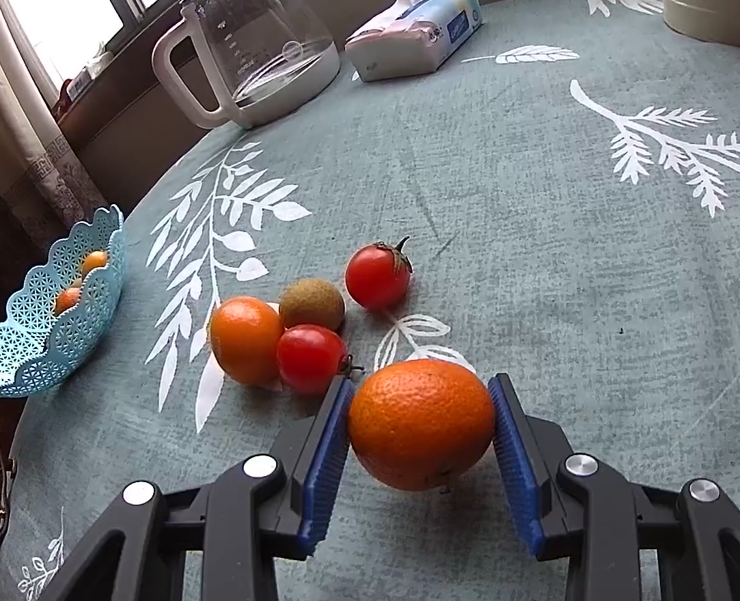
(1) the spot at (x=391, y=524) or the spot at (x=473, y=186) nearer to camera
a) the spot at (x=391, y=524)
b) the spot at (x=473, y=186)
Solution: a) the spot at (x=391, y=524)
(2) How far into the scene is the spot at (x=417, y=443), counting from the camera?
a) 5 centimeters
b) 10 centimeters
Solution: b) 10 centimeters
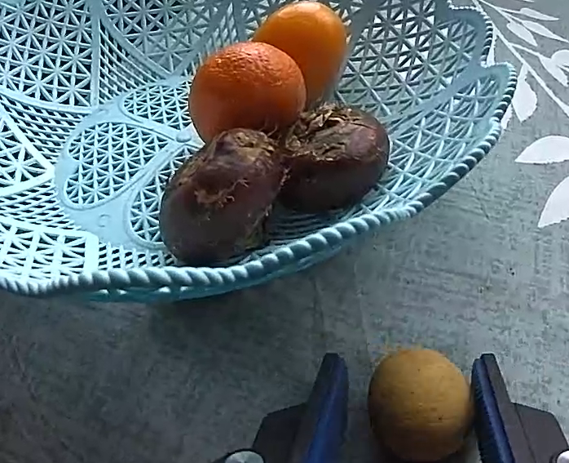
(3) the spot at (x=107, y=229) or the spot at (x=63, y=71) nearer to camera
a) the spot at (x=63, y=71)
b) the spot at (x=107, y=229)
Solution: b) the spot at (x=107, y=229)
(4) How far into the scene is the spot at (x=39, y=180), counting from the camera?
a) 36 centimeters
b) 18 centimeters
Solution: b) 18 centimeters
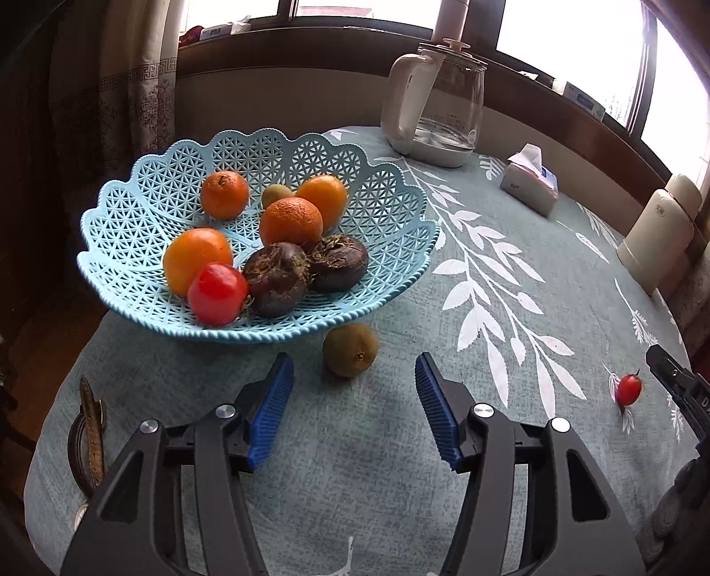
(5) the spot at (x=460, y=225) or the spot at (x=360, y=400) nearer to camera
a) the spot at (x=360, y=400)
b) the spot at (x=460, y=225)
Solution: a) the spot at (x=360, y=400)
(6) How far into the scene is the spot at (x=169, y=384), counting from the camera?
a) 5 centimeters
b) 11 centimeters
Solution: b) 11 centimeters
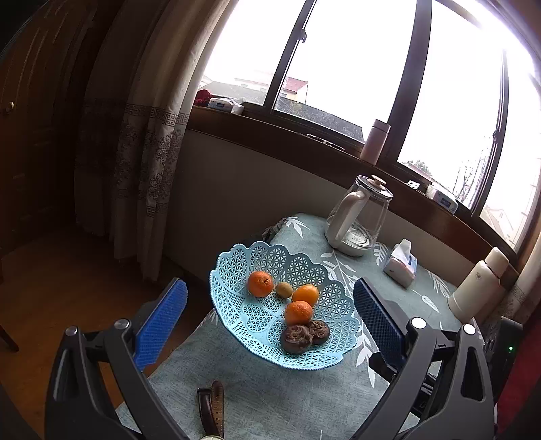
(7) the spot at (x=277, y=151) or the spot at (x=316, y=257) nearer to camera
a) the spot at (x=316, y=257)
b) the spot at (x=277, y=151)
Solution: a) the spot at (x=316, y=257)
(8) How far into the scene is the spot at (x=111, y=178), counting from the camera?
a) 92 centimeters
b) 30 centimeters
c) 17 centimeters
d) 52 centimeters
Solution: a) 92 centimeters
